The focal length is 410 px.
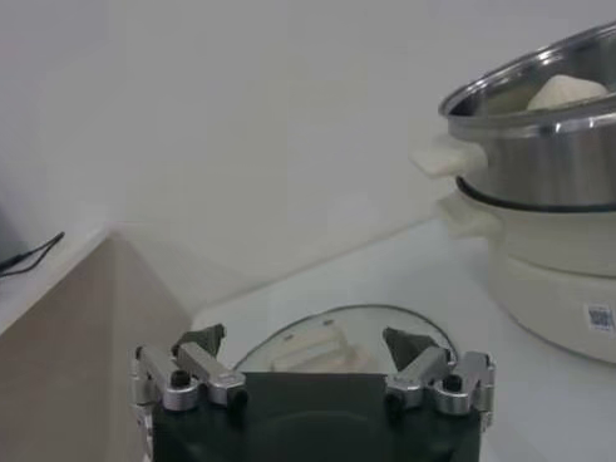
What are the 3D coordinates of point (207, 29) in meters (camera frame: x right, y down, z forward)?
(-0.144, -0.287, 0.581)

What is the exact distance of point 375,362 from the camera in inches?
17.51

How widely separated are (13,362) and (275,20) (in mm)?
754

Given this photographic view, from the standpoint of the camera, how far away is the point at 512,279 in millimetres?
381

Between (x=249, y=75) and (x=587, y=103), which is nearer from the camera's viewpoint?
(x=587, y=103)

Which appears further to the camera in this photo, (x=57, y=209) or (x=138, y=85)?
(x=57, y=209)

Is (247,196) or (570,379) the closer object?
(570,379)

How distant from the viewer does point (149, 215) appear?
0.669 metres

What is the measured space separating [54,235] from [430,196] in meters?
0.627

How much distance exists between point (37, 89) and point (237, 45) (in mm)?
310

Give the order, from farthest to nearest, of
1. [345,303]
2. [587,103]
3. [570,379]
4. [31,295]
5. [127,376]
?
[127,376], [345,303], [31,295], [570,379], [587,103]

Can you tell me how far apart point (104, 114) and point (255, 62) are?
243mm

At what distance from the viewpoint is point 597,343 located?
0.329 metres

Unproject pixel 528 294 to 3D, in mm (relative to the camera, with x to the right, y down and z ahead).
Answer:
(192, 55, 366)

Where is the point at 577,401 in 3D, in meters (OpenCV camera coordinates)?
(0.209, 0.132, 0.326)

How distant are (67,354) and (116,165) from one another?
0.377 meters

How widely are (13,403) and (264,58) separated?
79.2 centimetres

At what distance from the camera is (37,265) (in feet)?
1.844

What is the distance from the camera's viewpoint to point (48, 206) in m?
0.654

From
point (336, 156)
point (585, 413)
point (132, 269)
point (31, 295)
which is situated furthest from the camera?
point (132, 269)

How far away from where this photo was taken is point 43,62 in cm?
58.4

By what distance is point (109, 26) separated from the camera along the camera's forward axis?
574 millimetres

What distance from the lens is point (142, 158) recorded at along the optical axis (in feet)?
2.091
